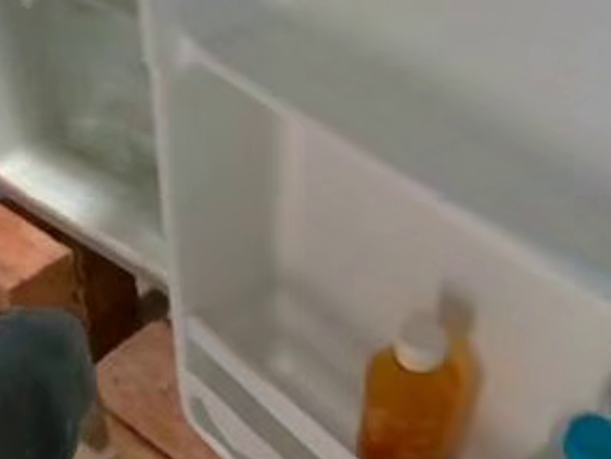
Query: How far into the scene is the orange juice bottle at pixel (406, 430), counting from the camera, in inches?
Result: The orange juice bottle at pixel (406, 430) sits about 20.3 inches away.
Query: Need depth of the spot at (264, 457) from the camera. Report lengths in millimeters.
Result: I'd estimate 600 millimeters.
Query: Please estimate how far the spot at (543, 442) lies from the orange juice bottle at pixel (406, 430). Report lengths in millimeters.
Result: About 81 millimeters.
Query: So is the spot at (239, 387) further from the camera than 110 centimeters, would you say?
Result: Nope
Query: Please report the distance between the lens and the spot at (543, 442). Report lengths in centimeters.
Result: Maybe 50.4 centimeters.
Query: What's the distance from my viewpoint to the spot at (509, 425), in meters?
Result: Somewhere near 0.523 meters.
